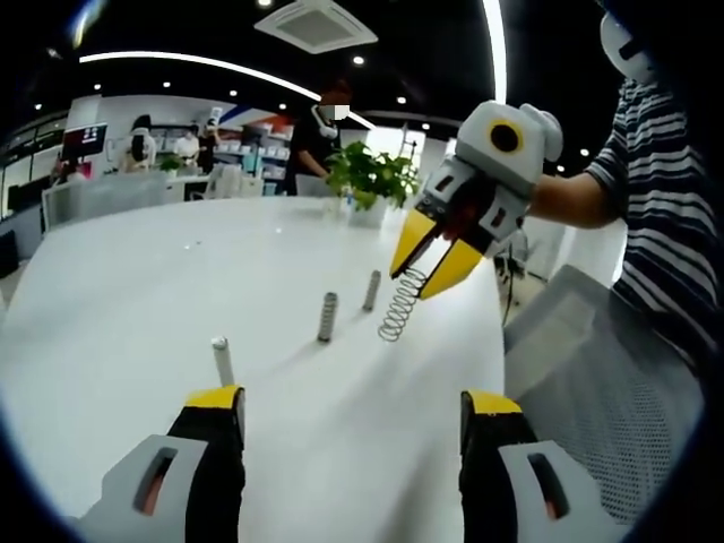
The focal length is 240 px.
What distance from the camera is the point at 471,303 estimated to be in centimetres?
42.7

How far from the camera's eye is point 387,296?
38.6 cm

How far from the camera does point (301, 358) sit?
0.733 ft

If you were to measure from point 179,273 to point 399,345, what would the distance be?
350mm

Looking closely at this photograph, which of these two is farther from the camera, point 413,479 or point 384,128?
point 384,128

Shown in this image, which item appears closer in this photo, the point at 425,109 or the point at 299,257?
the point at 299,257

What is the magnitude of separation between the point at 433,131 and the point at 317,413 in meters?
5.348

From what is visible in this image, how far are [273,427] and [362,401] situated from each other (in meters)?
0.080

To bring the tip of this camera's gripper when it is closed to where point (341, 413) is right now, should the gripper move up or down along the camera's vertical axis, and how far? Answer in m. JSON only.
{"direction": "down", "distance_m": 0.049}

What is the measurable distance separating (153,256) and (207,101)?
5.123 meters

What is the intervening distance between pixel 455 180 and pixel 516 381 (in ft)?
1.007

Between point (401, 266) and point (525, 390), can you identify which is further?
point (525, 390)

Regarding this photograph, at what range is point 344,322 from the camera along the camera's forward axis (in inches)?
11.63

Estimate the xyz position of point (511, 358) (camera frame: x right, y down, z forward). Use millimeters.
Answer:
(259, 130, 330)

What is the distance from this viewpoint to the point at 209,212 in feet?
2.347

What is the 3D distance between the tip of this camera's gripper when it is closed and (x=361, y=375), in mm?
108

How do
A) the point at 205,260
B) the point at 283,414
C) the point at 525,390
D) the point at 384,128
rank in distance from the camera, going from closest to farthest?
the point at 283,414
the point at 525,390
the point at 205,260
the point at 384,128

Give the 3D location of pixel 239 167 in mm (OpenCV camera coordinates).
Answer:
(-1403, -1329, 2350)

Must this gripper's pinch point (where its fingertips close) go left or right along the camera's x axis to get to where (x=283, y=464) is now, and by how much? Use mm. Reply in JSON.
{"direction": "left", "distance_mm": 54}

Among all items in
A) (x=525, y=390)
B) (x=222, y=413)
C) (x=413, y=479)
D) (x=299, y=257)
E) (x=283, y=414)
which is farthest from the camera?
(x=299, y=257)

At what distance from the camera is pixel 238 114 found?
363.2 cm

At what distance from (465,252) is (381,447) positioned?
0.152m

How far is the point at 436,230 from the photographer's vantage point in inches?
6.20

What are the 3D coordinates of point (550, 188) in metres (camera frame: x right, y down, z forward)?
(0.238, -0.115, 0.210)

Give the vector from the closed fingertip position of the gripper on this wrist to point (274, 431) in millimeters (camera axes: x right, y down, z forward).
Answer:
(-65, 52, 27)

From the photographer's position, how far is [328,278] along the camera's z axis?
0.406 m

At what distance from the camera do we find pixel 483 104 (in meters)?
0.127
